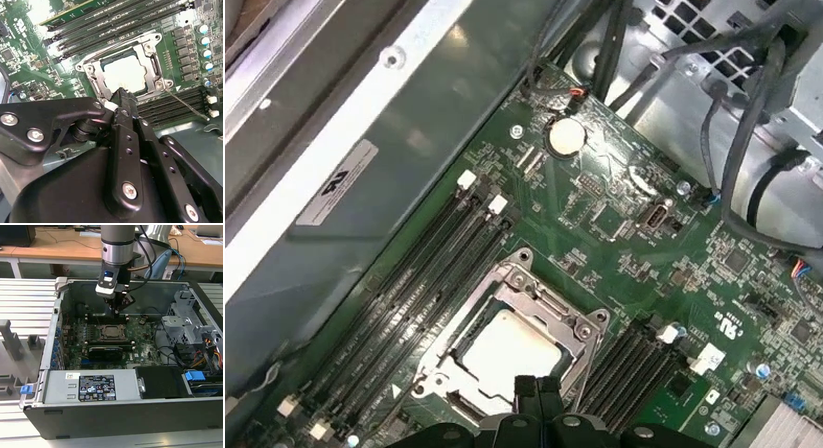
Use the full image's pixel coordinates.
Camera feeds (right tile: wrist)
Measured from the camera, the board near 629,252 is 23.7 centimetres away.
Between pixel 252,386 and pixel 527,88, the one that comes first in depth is pixel 252,386.
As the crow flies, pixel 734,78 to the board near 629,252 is 12.0 centimetres.
